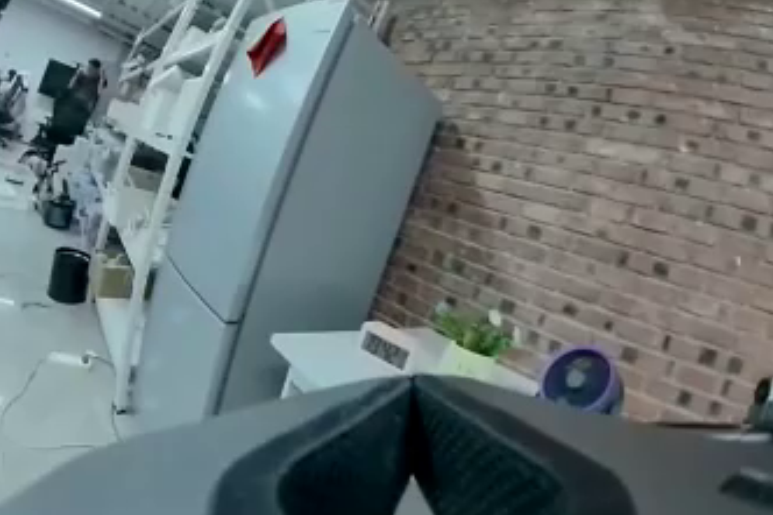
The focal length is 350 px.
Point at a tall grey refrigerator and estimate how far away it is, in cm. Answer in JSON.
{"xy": [287, 196], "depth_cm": 81.0}
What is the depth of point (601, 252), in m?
0.887
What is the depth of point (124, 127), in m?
1.895
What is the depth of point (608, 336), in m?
0.827
